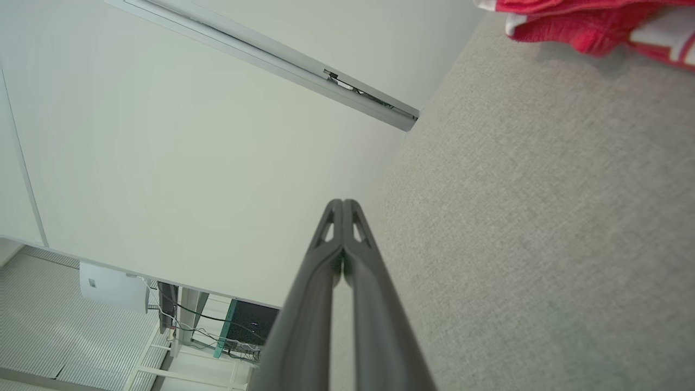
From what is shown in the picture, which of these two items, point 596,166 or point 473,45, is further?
point 473,45

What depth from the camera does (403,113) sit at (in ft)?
2.267

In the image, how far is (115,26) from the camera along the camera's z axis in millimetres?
551

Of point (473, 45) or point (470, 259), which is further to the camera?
point (473, 45)

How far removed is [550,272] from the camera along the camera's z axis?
143 mm

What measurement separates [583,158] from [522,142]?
0.046 m

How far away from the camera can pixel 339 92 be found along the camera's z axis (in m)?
0.649

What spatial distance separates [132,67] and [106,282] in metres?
0.903

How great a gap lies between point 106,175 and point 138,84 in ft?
1.131

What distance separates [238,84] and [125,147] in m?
0.395

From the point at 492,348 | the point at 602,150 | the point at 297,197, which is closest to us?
the point at 602,150

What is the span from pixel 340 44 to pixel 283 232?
621mm

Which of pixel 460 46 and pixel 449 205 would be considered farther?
pixel 460 46

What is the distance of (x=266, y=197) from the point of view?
84.0 cm

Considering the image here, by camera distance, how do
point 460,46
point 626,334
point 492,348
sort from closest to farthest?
point 626,334 < point 492,348 < point 460,46

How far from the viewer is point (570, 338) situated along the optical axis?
0.125 metres

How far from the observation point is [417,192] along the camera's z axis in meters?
0.299

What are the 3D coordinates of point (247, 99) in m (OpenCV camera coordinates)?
(-0.243, -0.226, 0.653)

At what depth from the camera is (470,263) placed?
19.4 centimetres

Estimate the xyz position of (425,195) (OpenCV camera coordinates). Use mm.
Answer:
(83, 4, 279)

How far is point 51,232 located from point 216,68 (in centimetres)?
96.2

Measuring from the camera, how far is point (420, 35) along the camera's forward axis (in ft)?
1.874

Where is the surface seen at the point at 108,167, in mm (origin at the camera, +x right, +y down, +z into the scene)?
(-705, -69, 766)
